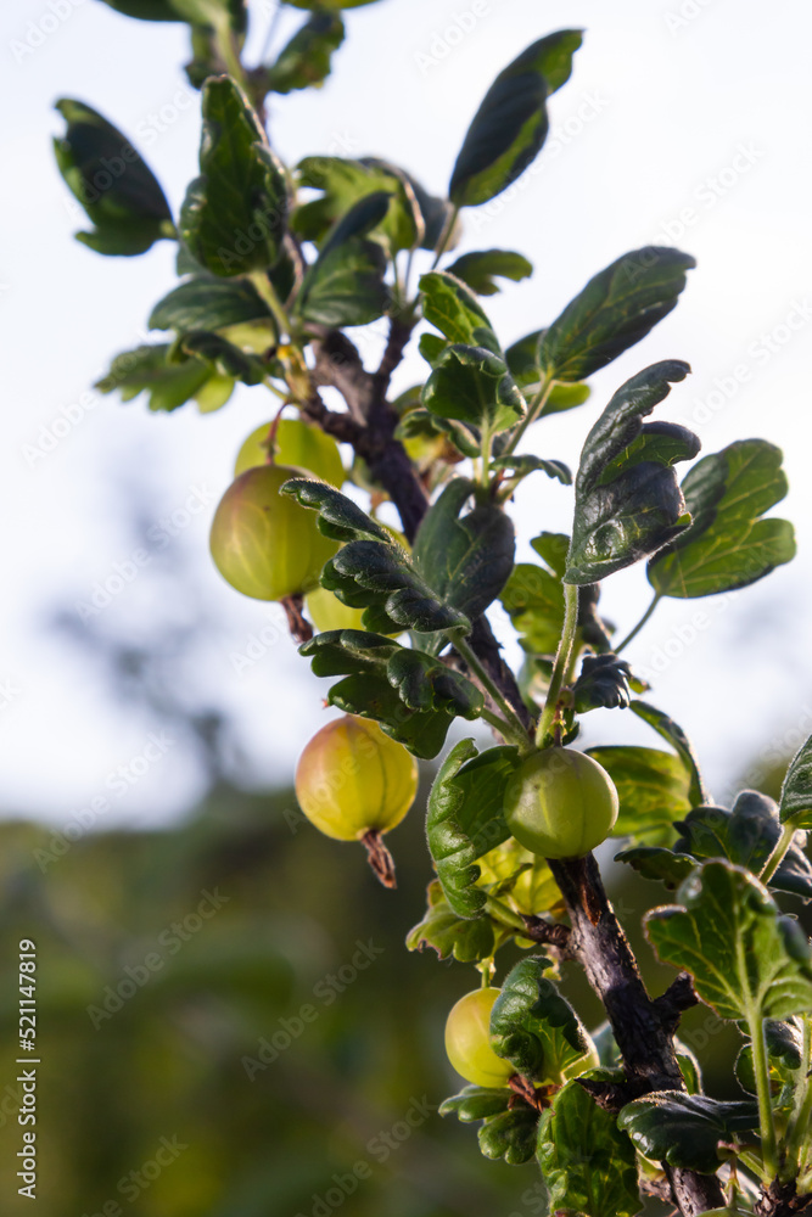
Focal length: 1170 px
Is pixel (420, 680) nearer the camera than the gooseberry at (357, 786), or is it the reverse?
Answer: The nearer one is pixel (420, 680).
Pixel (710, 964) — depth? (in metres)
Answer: The camera is 0.116 m from pixel (710, 964).
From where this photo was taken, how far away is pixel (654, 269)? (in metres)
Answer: 0.143 m.
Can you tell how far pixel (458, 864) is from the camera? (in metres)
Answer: Depth: 0.129 m.
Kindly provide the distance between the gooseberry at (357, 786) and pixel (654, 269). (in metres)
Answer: I get 0.077 m.
